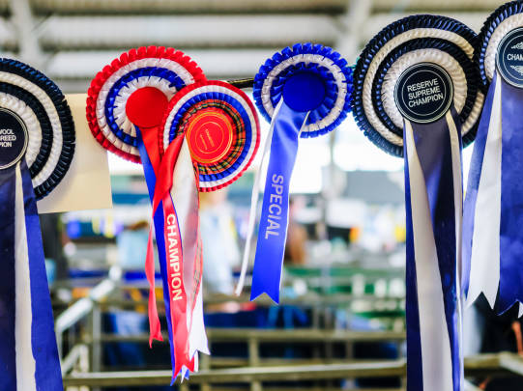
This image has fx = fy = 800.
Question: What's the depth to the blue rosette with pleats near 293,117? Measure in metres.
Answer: 0.939m

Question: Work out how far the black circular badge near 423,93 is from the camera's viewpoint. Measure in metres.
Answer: 0.954m

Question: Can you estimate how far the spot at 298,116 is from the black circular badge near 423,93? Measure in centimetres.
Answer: 15.4cm

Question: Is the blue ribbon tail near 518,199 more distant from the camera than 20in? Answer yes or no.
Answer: yes

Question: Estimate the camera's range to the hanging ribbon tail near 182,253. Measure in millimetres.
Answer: 913mm

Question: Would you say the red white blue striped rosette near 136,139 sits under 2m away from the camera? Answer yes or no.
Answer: yes

